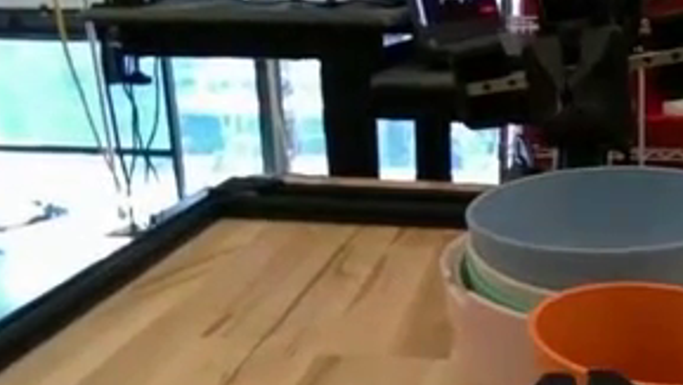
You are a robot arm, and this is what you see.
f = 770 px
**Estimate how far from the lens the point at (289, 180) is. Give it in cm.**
Approximately 90.5 cm.

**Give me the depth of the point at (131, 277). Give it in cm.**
I'd say 66.6 cm.

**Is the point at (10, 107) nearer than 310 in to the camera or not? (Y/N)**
Y

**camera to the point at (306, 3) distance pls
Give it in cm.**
I'd estimate 125.6 cm.

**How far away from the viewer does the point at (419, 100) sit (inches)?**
About 42.9 in from the camera.

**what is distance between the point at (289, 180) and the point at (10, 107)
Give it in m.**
The distance is about 3.174 m.

